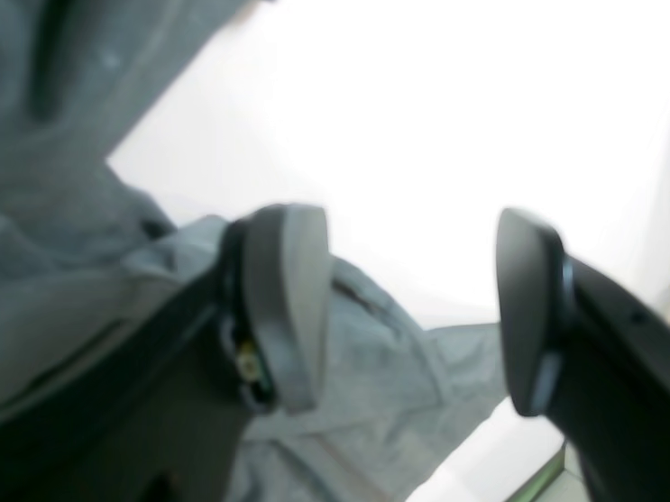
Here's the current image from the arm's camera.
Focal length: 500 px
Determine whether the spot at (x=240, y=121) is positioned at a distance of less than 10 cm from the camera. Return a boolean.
False
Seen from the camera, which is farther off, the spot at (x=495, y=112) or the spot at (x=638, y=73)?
The spot at (x=638, y=73).
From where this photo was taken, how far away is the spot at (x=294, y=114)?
21.3 cm.
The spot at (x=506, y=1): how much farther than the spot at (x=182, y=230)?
7.0 cm.
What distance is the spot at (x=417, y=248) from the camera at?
28.2 cm.
